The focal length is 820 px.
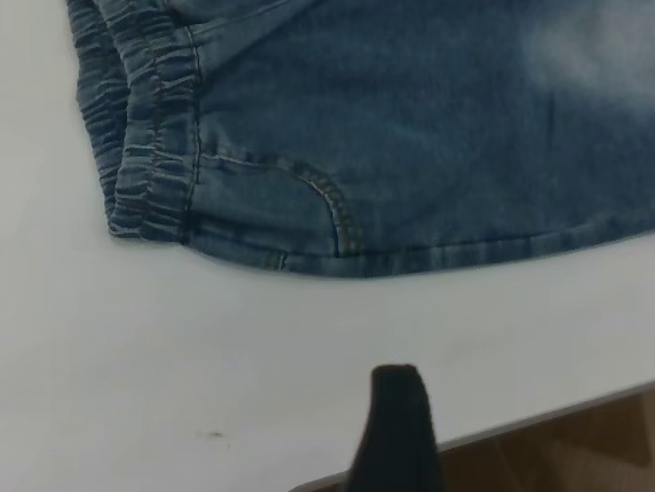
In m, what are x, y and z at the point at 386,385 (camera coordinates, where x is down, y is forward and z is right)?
(0.020, 0.117, 0.008)

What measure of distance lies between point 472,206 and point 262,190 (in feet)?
0.34

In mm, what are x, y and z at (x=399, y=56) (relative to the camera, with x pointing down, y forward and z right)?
(-100, 432, 38)

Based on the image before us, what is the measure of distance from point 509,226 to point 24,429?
253 mm

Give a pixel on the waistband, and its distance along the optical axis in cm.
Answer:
[141,120], 41.7 cm

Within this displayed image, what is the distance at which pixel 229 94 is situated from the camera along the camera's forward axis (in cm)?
42.2

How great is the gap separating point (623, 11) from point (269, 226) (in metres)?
0.23

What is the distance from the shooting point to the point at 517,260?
410 millimetres

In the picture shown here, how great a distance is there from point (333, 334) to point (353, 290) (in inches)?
0.98

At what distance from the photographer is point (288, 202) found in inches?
15.98

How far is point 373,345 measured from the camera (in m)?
0.40

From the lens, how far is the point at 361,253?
0.40m

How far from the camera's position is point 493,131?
16.59 inches

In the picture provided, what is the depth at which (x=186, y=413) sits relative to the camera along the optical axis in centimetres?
39.0

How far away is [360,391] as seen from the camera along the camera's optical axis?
396 millimetres
